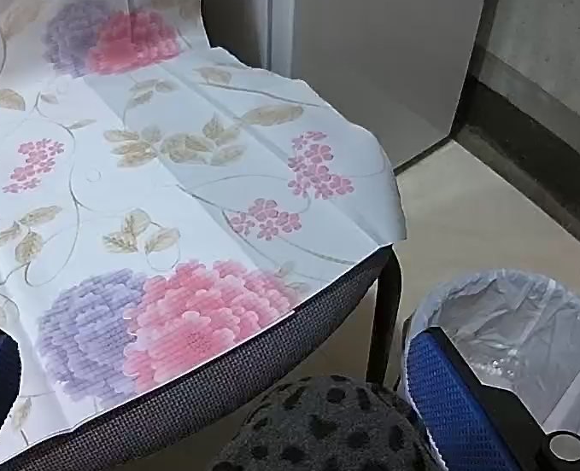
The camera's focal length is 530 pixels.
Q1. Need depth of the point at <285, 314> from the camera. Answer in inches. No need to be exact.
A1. 12 inches.

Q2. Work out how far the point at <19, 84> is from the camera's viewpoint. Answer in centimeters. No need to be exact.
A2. 47 centimeters.

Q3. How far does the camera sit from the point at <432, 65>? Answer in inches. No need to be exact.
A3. 36 inches.

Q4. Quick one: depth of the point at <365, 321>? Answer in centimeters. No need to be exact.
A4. 85 centimeters.

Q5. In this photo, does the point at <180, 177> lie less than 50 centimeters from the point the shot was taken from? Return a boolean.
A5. True

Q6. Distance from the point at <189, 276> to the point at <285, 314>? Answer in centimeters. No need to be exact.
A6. 6 centimeters.

